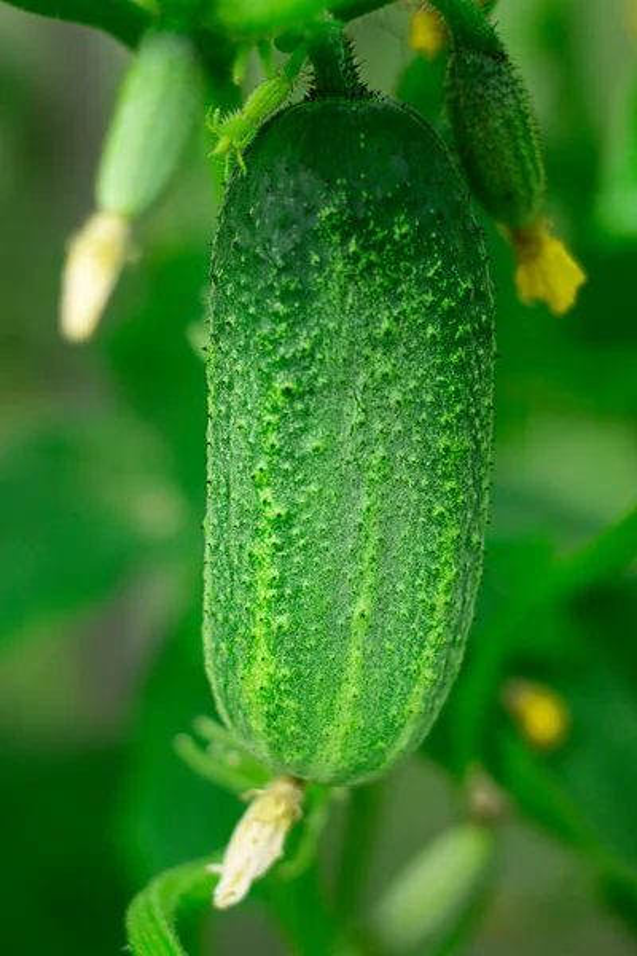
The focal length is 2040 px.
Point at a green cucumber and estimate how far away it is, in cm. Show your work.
Location: (343, 438)
Edge pixels: (333, 783), (357, 94)
Size in the image = sqrt((357 - 333)^2 + (783 - 94)^2) = 689 px
Actual size ≈ 10.5 cm
Distance from the camera = focal length * actual size / size in the image = 2040 * 10.5 / 689 = 31.1 cm
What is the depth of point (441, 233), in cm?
30.7
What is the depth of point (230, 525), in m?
0.318
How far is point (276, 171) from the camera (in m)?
0.309
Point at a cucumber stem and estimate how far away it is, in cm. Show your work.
Location: (335, 67)
Edge pixels: (320, 31), (347, 99)
Size in the image = sqrt((347 - 320)^2 + (99 - 31)^2) = 73 px
Actual size ≈ 1.1 cm
Distance from the camera = focal length * actual size / size in the image = 2040 * 1.1 / 73 = 30.7 cm
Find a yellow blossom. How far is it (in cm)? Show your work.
Location: (93, 273)
Edge pixels: (70, 340), (112, 212)
Size in the image = sqrt((112 - 70)^2 + (340 - 212)^2) = 135 px
Actual size ≈ 2.0 cm
Distance from the camera = focal length * actual size / size in the image = 2040 * 2.0 / 135 = 30.2 cm
